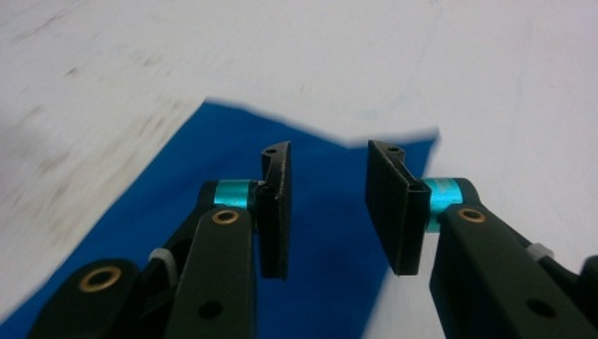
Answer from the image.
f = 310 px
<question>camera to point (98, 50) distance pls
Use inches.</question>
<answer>12.1 inches</answer>
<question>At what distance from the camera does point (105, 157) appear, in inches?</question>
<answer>8.8 inches</answer>
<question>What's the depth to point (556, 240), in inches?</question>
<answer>6.1 inches</answer>
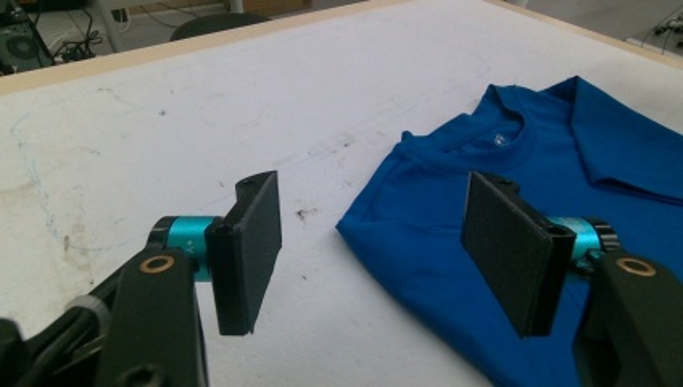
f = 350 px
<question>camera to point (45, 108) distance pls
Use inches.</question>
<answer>10.7 inches</answer>
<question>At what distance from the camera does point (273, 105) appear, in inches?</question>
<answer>11.7 inches</answer>
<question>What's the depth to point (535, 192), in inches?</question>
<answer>9.4 inches</answer>
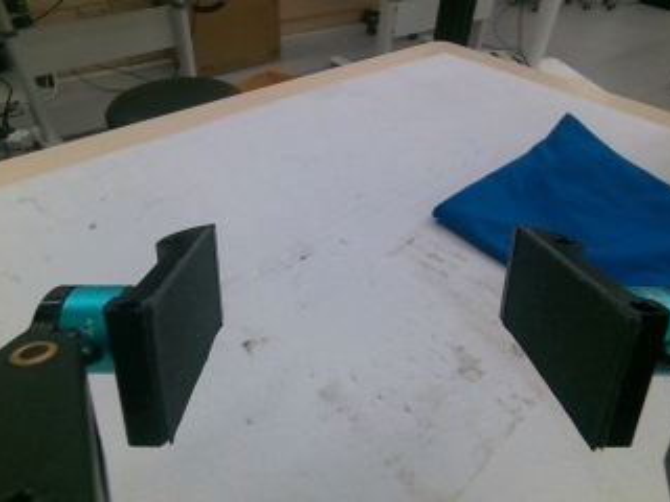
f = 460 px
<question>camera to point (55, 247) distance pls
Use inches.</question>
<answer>11.6 inches</answer>
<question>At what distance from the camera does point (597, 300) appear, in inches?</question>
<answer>3.1 inches</answer>
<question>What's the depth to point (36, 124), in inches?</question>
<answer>64.8 inches</answer>
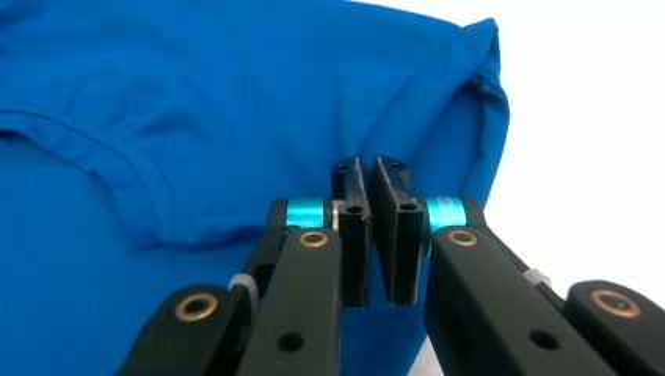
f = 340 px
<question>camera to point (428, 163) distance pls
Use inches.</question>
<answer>5.6 inches</answer>
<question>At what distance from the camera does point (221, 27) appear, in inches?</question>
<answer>7.4 inches</answer>
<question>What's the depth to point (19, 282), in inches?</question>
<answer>5.8 inches</answer>
